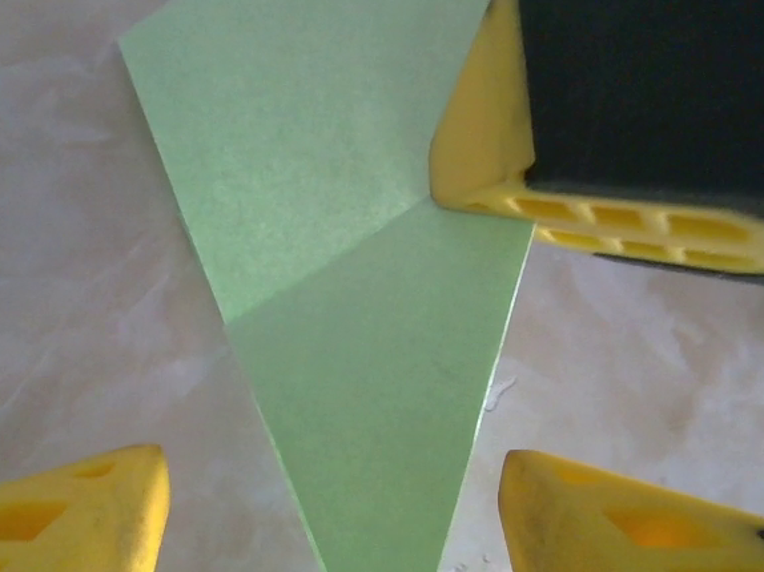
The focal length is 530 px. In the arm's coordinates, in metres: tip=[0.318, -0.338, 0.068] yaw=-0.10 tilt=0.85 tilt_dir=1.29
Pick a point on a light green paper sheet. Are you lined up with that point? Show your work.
Light green paper sheet: pixel (385, 405)
Going straight down, the gripper lands at: (320, 476)
Gap right in the picture ≈ 0.013 m
Gap up in the picture ≈ 0.014 m
Picture right, in the arm's axes = (cos(yaw), sin(yaw)) = (cos(-0.10), sin(-0.10)) = (0.995, -0.100)
Picture up, in the arm's axes = (-sin(yaw), cos(yaw)) = (0.100, 0.995)
Move = gap right × picture right + gap up × picture up = 0.013 × (0.995, -0.100) + 0.014 × (0.100, 0.995) = (0.014, 0.013) m
New position = tip + move = (0.318, -0.338) + (0.014, 0.013) = (0.332, -0.325) m
Distance to move = √(0.014² + 0.013²) = 0.019 m
Lined up (within 0.02 m)? 0.019 < 0.02, so yes
